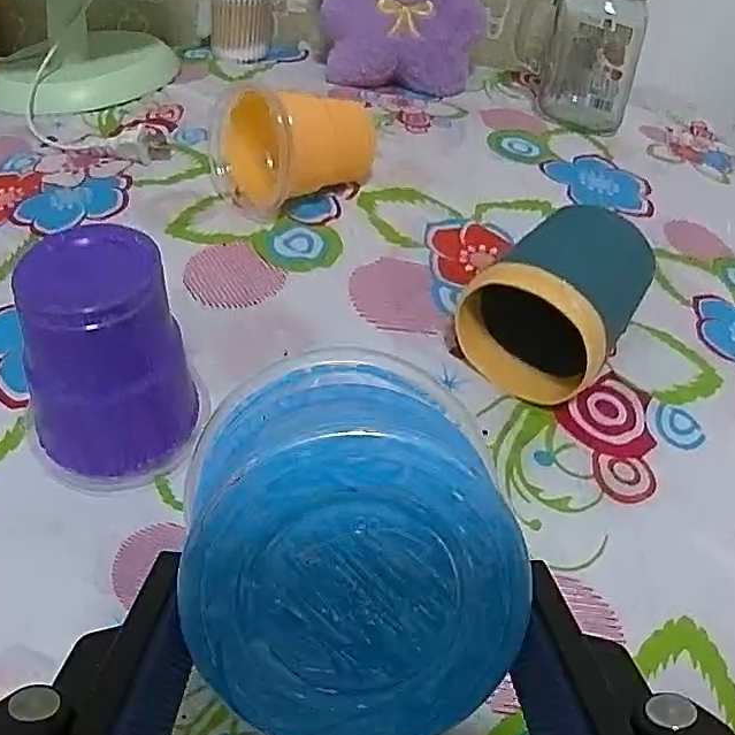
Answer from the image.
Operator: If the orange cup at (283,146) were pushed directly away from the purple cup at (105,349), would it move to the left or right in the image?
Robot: right
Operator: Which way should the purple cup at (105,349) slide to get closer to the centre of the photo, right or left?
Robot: right
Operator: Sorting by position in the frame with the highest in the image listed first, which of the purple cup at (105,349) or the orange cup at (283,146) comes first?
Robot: the orange cup
